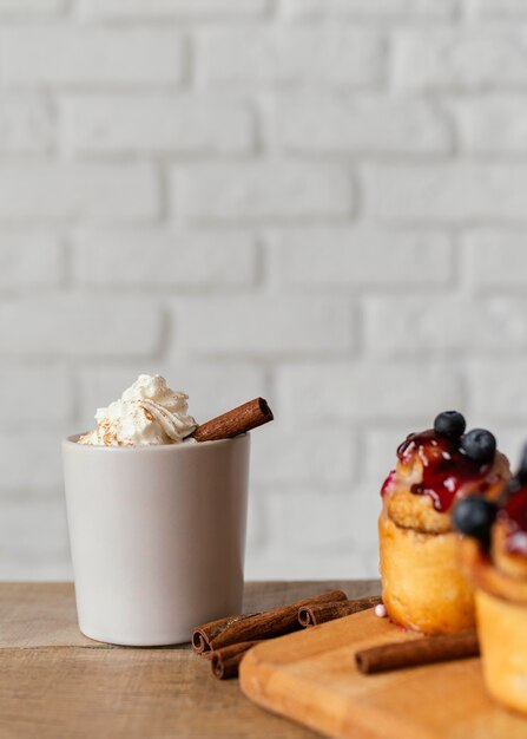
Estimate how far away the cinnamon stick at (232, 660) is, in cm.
68.2
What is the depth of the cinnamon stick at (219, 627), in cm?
71.2
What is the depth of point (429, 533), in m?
0.678
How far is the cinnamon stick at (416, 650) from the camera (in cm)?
64.5
